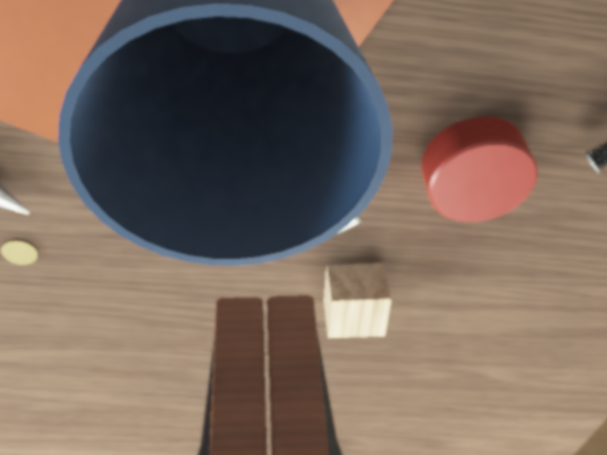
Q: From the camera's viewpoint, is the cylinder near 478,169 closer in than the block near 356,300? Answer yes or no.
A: Yes
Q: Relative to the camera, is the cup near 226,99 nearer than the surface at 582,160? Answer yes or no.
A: Yes
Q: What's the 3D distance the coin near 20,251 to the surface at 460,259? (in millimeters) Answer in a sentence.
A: Measured in 3D, the distance from the coin near 20,251 to the surface at 460,259 is 238 millimeters.
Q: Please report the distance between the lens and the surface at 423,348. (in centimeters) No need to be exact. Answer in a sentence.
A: Looking through the camera, the surface at 423,348 is about 44 centimeters away.
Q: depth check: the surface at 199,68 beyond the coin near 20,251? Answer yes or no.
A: No
